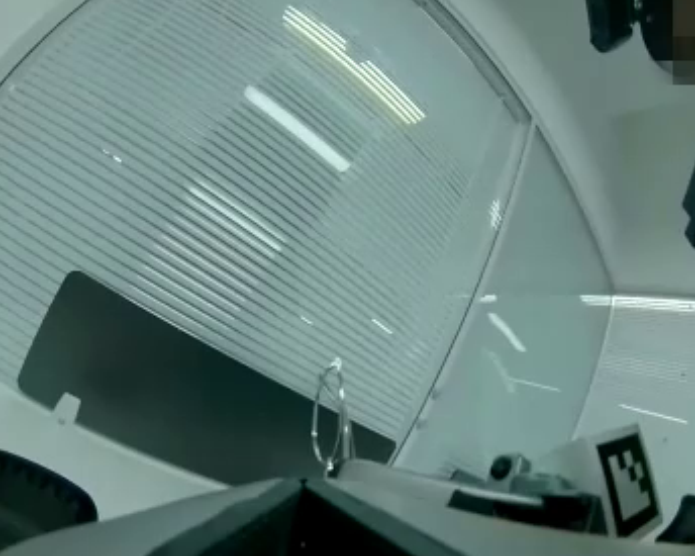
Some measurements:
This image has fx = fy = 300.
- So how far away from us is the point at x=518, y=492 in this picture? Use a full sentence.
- Measured from the camera, the point at x=518, y=492 is 13.9 centimetres away.
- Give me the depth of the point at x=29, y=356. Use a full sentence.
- The range from the camera to the point at x=29, y=356 is 31.3 centimetres.
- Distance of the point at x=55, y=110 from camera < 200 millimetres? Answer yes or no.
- No
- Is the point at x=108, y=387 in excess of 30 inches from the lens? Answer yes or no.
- No
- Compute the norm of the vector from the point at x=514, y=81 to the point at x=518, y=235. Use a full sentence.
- The direct distance between the point at x=514, y=81 and the point at x=518, y=235 works out to 63.0 centimetres.
